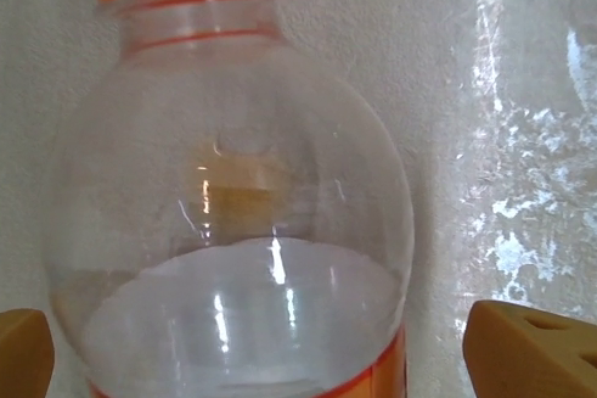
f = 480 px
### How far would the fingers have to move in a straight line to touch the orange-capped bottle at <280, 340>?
2.9 cm

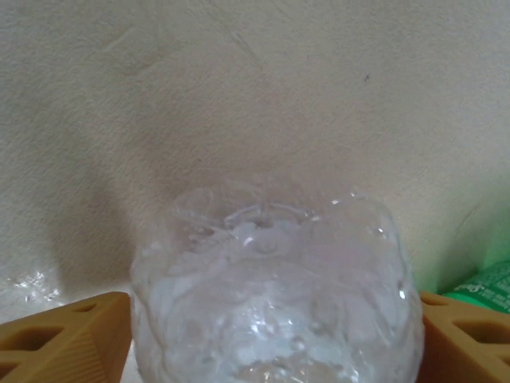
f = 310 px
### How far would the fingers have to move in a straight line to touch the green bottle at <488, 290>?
10.7 cm

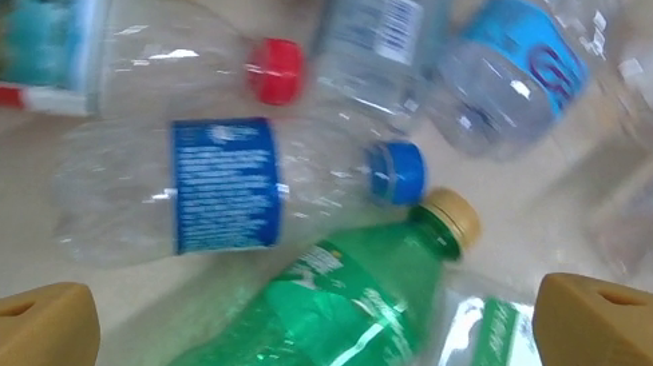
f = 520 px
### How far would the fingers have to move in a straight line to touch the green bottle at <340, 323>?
10.9 cm

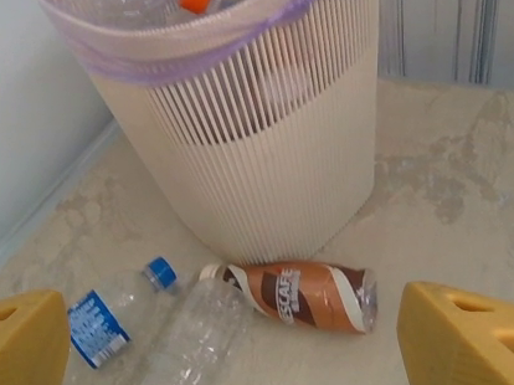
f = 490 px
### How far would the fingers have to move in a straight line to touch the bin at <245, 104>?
25.5 cm

